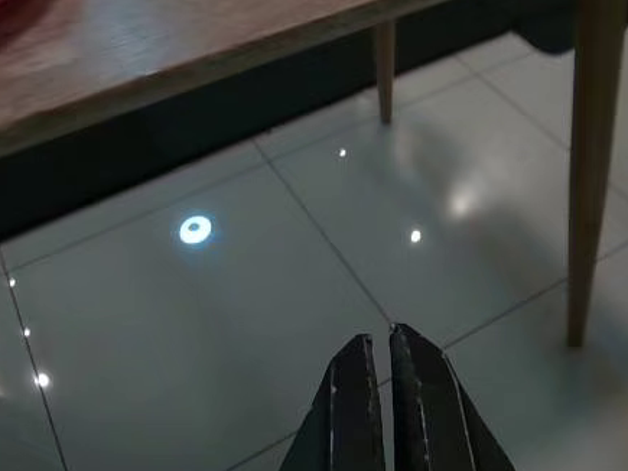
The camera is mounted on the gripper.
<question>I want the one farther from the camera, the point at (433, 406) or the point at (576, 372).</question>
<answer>The point at (576, 372).</answer>
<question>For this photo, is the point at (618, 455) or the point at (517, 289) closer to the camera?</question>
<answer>The point at (618, 455).</answer>
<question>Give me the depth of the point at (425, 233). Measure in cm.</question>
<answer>109.3 cm.</answer>
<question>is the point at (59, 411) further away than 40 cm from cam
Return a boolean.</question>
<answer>True</answer>
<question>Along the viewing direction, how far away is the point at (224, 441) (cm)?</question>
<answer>85.4 cm.</answer>
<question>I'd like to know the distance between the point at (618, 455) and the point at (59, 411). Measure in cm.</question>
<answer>83.3 cm.</answer>
